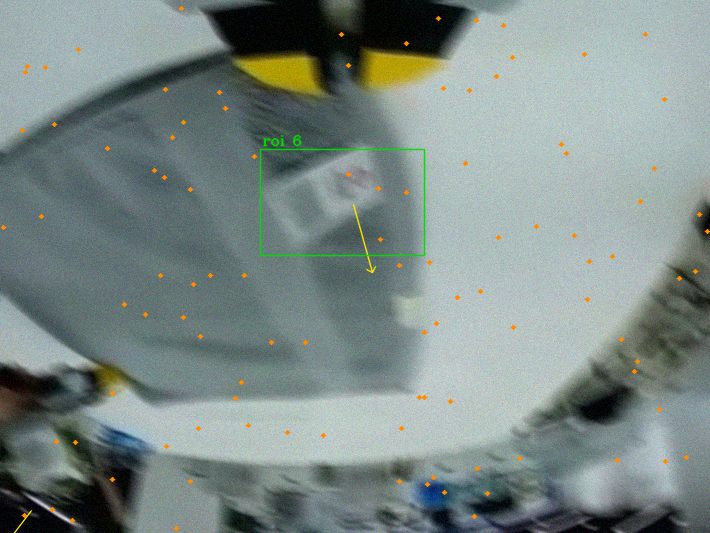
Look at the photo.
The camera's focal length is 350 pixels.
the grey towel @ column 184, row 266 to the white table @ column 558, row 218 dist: 23 centimeters
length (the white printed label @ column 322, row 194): 5 centimeters
